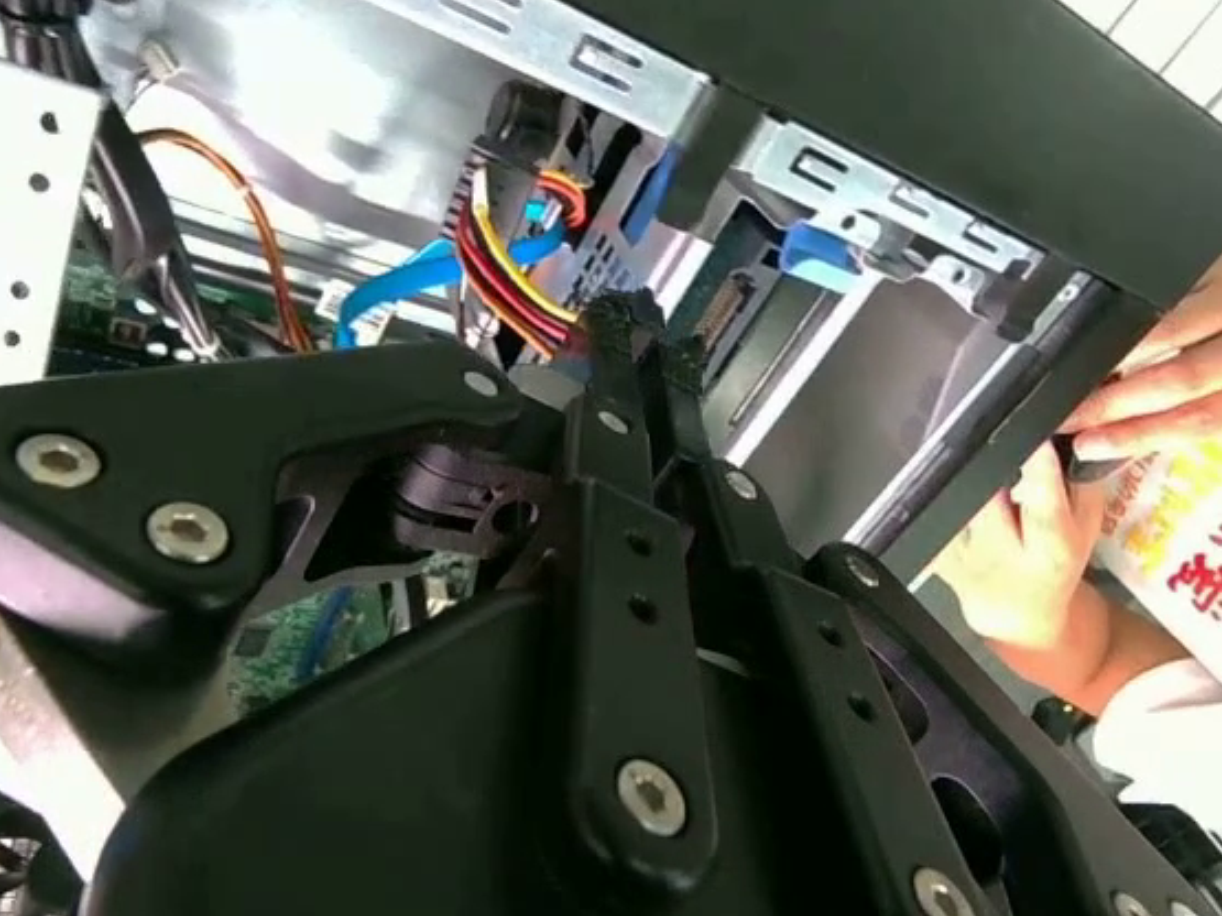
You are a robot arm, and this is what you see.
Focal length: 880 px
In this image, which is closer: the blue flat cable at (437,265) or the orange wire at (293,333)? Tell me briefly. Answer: It's the blue flat cable.
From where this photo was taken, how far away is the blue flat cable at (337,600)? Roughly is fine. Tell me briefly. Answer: 41 cm.
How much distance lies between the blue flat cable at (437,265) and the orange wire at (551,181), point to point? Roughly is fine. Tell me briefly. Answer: Approximately 4 cm.
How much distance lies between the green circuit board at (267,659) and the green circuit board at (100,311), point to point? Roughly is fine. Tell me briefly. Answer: approx 21 cm
